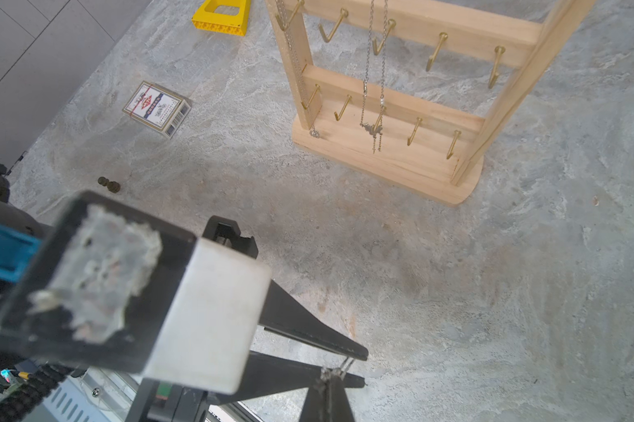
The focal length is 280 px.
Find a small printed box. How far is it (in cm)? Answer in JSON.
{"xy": [153, 107], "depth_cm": 44.0}
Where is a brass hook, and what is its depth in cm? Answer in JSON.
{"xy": [343, 12], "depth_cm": 22.2}
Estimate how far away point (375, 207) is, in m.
0.37
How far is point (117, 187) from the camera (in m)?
0.43
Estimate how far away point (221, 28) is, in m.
0.48
